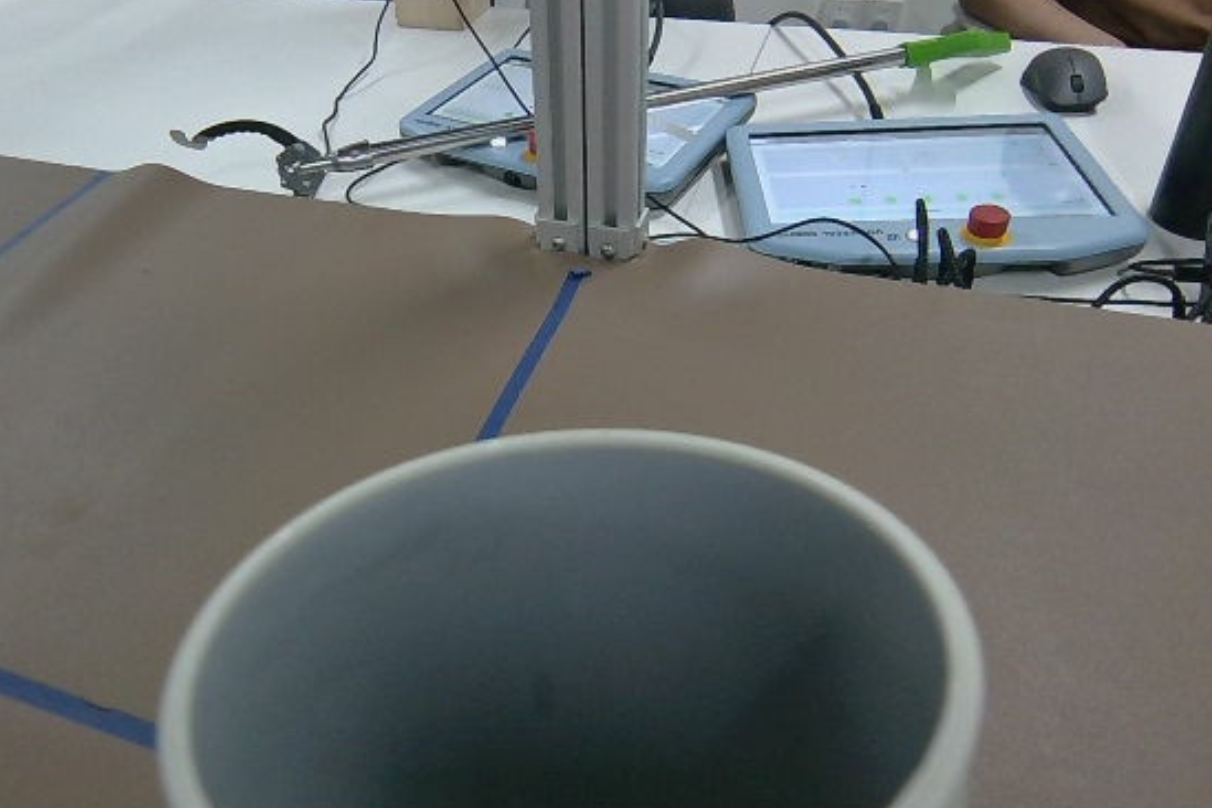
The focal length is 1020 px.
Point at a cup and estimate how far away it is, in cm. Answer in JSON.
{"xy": [583, 658], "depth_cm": 14.0}
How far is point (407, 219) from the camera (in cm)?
70.0
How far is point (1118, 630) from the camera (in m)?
0.41
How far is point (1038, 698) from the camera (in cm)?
38.8
